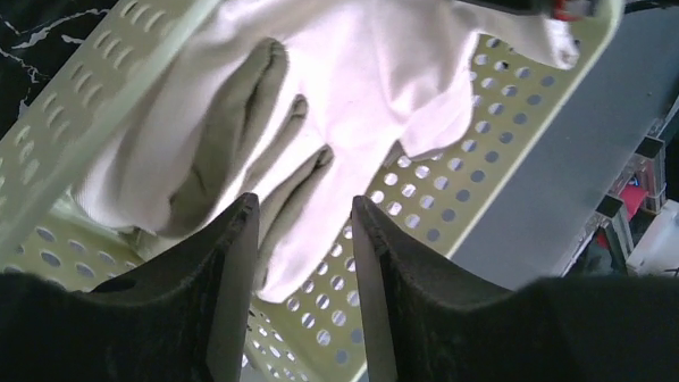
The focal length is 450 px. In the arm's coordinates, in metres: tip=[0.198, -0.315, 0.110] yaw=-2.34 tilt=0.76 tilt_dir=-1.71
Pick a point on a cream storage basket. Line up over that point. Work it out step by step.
Cream storage basket: pixel (304, 359)
Where the gripper would land: (249, 164)
Error right in the picture ≈ 0.026 m
Error up in the picture ≈ -0.132 m
Picture right, in the arm's axes = (cos(yaw), sin(yaw)) = (cos(-2.34), sin(-2.34)) = (-0.696, -0.718)
Picture up, in the arm's axes = (-sin(yaw), cos(yaw)) = (0.718, -0.696)
Move = error right × picture right + error up × picture up = 0.026 × (-0.696, -0.718) + (-0.132) × (0.718, -0.696) = (-0.113, 0.073) m
Goal = tip + move = (0.198, -0.315) + (-0.113, 0.073) = (0.085, -0.242) m
Length of the move = √((-0.113)² + 0.073²) = 0.135 m
Lined up already (within 0.02 m)? 0.135 ≥ 0.02, so no
